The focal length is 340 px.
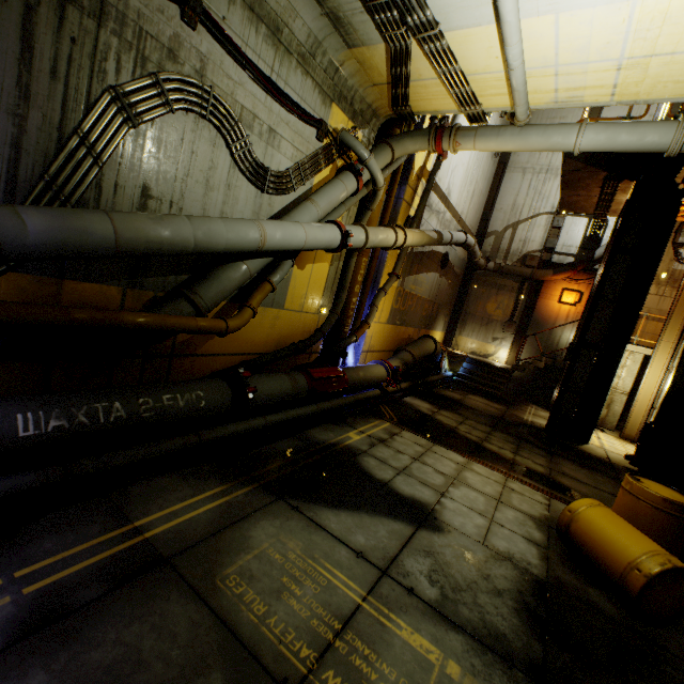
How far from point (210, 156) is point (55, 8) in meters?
2.10

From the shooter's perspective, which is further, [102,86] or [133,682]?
[102,86]

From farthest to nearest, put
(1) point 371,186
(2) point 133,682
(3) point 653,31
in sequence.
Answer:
(1) point 371,186, (3) point 653,31, (2) point 133,682

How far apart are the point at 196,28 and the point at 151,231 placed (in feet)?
10.2

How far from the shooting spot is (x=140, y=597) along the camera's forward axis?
268cm

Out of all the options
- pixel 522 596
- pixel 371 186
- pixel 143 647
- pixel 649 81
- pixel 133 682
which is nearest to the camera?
pixel 133 682

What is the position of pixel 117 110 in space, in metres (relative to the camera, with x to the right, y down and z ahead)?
(-2.75, -2.83, 4.19)

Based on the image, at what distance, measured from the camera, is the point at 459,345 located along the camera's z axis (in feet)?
63.1

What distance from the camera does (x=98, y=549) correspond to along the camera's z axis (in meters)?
2.99

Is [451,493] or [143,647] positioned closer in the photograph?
[143,647]

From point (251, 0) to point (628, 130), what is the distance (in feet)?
22.3

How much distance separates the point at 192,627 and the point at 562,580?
4.21 metres

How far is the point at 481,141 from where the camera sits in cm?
762

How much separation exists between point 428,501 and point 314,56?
809 centimetres

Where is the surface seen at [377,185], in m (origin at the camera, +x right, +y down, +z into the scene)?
(0.83, -3.65, 7.96)

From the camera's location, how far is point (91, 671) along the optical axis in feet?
7.08

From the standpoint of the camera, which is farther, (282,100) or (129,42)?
(282,100)

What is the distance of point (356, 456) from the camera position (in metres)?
5.96

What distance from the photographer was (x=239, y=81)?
5.41 meters

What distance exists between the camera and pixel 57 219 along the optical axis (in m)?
3.17

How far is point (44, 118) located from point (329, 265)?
229 inches

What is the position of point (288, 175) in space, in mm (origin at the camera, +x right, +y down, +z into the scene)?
(-1063, -3272, 6734)

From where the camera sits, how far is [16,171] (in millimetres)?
3688
